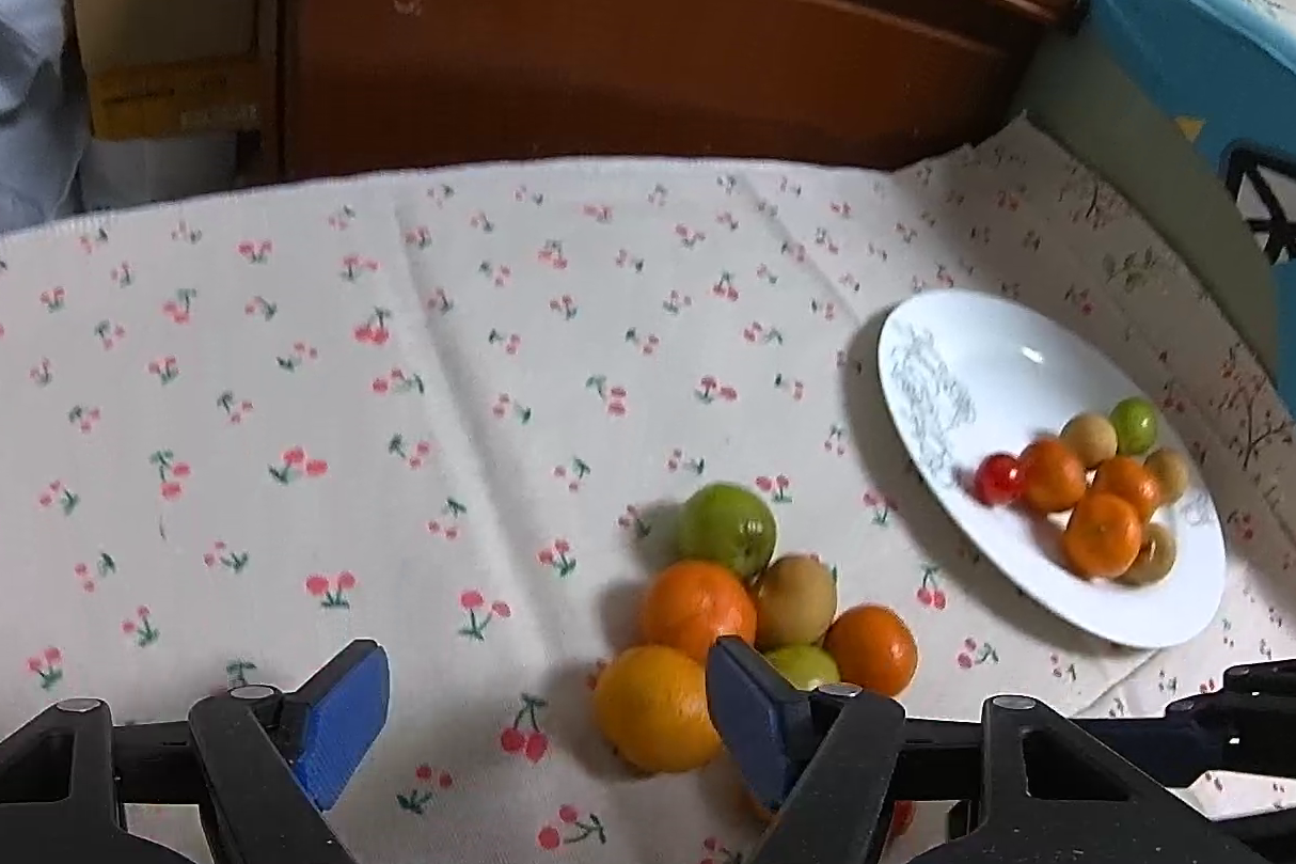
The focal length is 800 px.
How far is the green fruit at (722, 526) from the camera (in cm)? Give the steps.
Actual span ≈ 3.0 cm
Endpoints: (680, 511), (774, 545)
Span in the image = √((774 − 680)² + (545 − 511)²) = 100 px
Distance = focal length × actual span / span in the image = 800 × 3.0 / 100 = 24.0 cm
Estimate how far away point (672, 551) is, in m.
0.249
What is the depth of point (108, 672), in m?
0.187
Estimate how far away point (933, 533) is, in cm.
27.5
